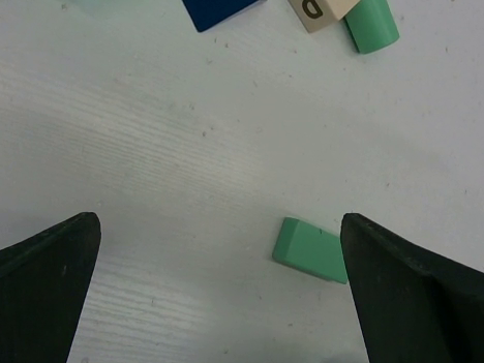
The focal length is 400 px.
The gripper lines up with the green rounded block located at <370, 21> by moving to the right.
The gripper backs away from the beige cube located at <322, 1> by moving to the left.
